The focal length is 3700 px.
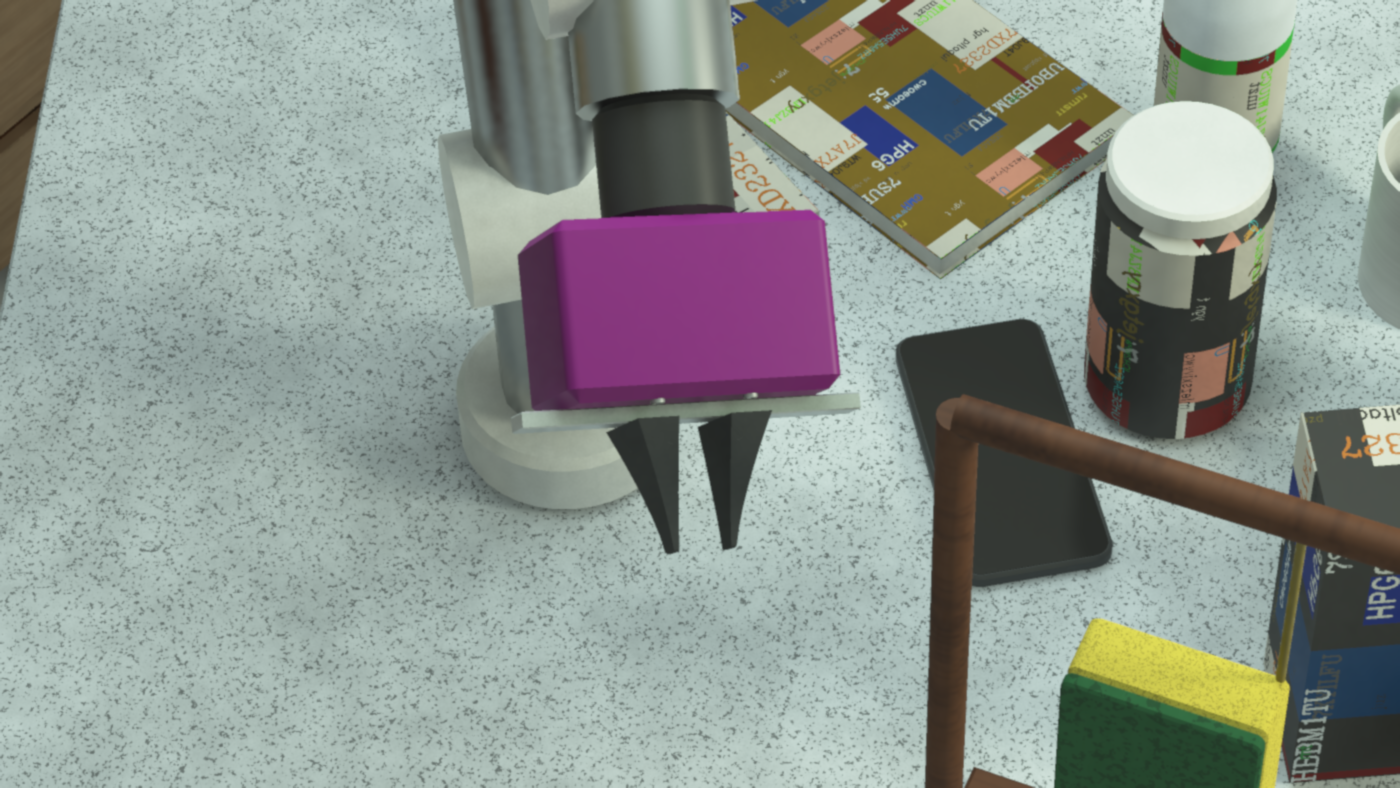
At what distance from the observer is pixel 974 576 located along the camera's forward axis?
162.2 cm

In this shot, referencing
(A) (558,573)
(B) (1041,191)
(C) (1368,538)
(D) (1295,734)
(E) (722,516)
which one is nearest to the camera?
(C) (1368,538)

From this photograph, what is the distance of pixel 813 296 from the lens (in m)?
1.294

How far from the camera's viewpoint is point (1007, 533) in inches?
64.41

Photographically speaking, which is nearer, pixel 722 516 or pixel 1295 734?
pixel 722 516

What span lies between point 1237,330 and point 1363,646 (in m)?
0.194

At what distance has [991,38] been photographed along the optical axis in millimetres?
1825

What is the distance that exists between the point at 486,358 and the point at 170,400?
153 millimetres

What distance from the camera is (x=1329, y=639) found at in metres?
1.479

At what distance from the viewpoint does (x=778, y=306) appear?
1.289m

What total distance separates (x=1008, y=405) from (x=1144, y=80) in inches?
8.96

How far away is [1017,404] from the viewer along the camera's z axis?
5.523ft

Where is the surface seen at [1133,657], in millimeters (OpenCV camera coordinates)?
(152, 92, 1295)

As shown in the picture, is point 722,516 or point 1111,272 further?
point 1111,272

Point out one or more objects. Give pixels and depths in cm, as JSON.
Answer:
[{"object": "phone", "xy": [1011, 489], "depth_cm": 165.2}, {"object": "jar", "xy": [1179, 269], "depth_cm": 158.3}]

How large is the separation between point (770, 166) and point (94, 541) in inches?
14.18

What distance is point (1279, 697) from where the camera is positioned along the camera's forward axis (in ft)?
4.209

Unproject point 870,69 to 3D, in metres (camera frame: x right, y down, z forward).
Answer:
(0.084, -0.159, 1.814)
